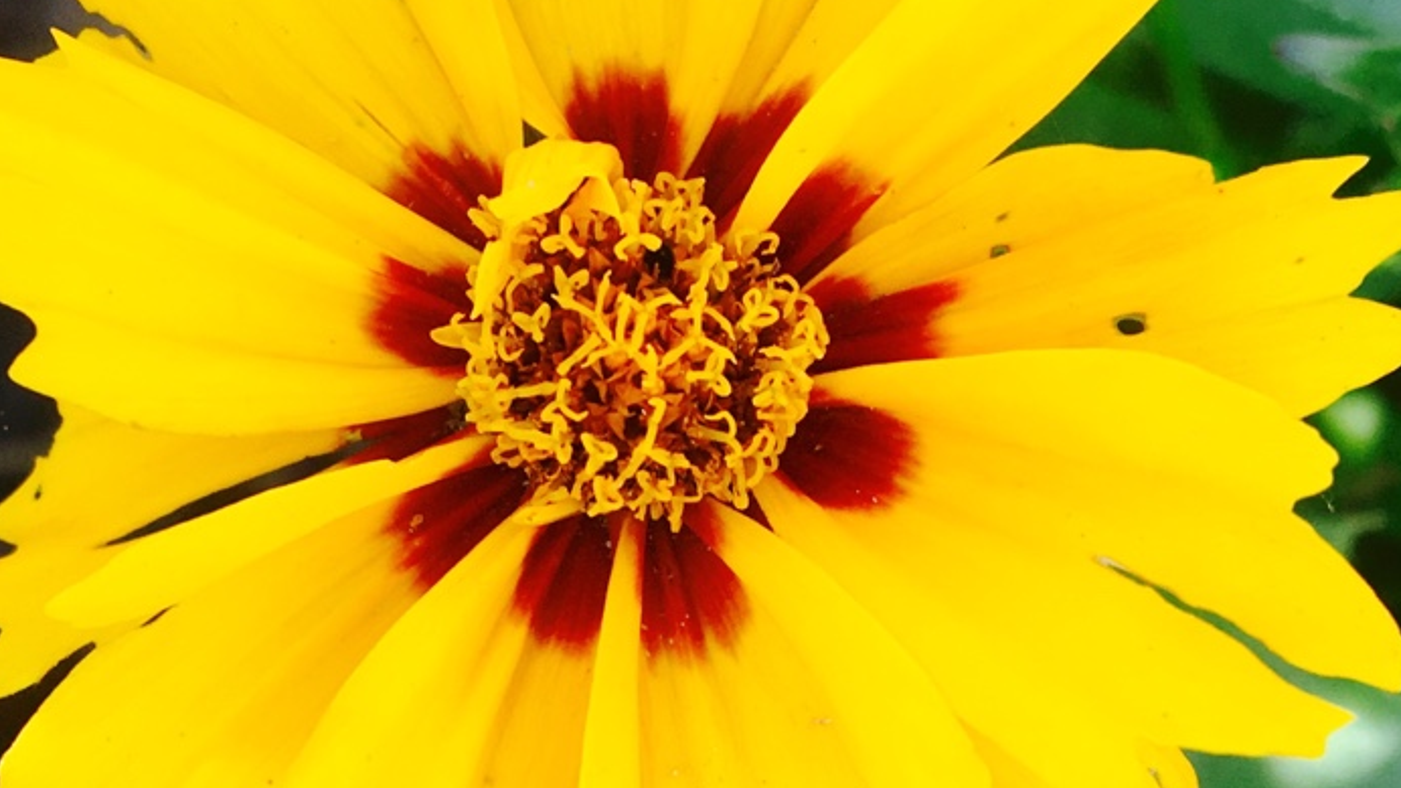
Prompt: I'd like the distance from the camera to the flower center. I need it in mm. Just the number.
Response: 91

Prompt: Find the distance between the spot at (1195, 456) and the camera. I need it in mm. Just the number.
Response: 82

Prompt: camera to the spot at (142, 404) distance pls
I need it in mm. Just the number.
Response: 84

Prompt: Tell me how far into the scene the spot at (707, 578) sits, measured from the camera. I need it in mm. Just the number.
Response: 93

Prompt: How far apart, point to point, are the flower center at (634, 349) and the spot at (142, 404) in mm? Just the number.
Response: 17

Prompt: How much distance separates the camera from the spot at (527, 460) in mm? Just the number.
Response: 93

